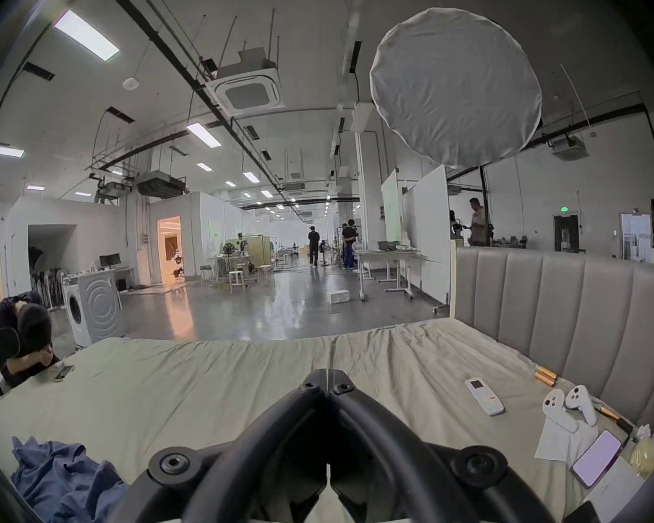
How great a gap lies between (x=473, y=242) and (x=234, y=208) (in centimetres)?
725.7

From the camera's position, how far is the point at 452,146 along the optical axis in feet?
3.027

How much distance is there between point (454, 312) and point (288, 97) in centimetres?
631.3

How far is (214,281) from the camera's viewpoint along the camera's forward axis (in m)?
5.685

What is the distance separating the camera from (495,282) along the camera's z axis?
667mm

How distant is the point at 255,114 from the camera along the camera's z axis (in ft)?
17.846

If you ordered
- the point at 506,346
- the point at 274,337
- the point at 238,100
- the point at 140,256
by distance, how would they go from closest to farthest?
the point at 506,346
the point at 274,337
the point at 238,100
the point at 140,256

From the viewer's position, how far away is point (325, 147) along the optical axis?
7.097 meters

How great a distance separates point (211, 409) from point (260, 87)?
361.7 cm

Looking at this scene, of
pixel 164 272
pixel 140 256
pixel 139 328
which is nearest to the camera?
pixel 139 328

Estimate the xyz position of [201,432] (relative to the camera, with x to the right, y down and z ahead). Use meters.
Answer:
(-0.287, 0.381, 0.348)

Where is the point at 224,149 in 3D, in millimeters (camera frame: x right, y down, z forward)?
(-3322, -3683, 6216)

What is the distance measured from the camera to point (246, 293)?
433.7 centimetres

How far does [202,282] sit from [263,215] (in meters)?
3.019

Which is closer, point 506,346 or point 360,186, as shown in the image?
point 506,346

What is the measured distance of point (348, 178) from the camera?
737.4cm

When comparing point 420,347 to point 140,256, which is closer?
point 420,347

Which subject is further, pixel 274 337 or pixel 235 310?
pixel 235 310

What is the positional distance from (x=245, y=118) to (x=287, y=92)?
5.509ft

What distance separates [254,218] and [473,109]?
7364 millimetres

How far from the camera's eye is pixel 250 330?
2.374 meters

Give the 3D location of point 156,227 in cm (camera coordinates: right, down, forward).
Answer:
(-581.2, -128.2, 612.7)

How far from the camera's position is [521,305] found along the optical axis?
0.538 m
